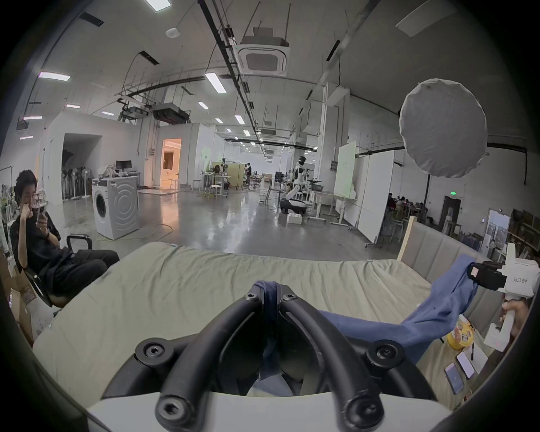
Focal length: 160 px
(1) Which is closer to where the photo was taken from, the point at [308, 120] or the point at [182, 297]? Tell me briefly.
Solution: The point at [182, 297] is the nearer one.
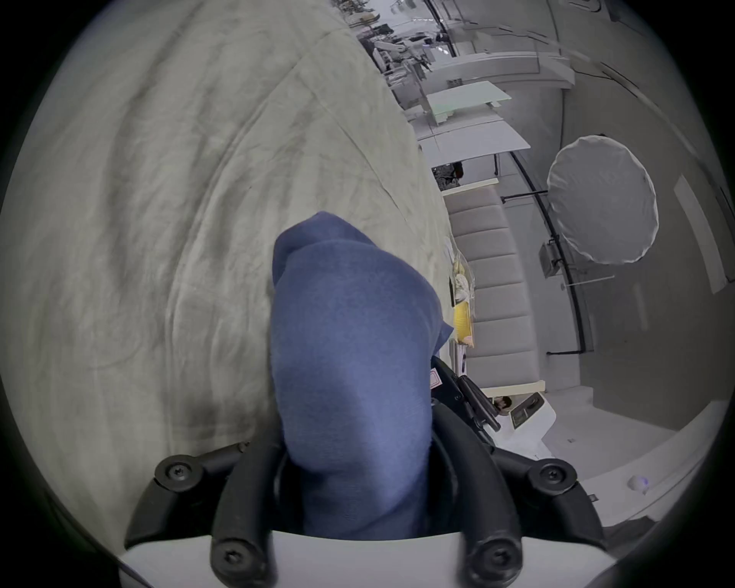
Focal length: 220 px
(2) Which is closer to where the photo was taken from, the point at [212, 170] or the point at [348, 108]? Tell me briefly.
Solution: The point at [212, 170] is the nearer one.
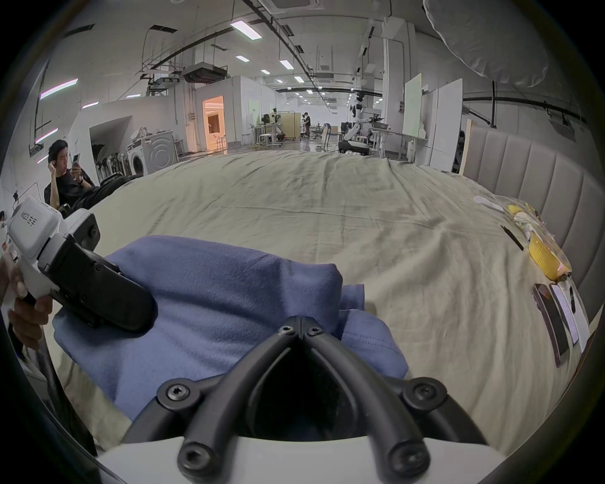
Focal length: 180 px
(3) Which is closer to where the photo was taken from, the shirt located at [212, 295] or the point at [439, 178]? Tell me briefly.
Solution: The shirt located at [212, 295] is the nearer one.
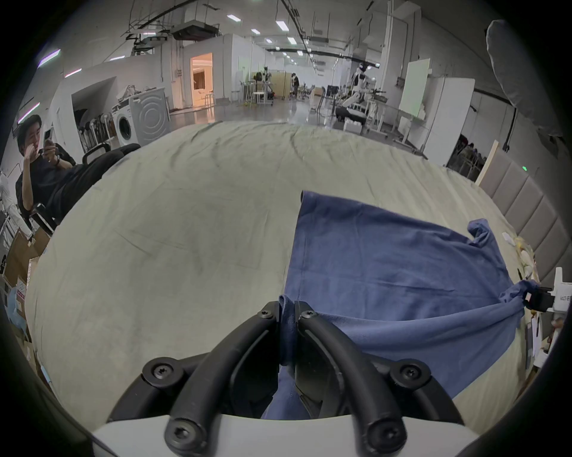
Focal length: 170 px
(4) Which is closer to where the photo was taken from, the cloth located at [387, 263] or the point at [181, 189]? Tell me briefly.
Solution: The cloth located at [387, 263] is the nearer one.
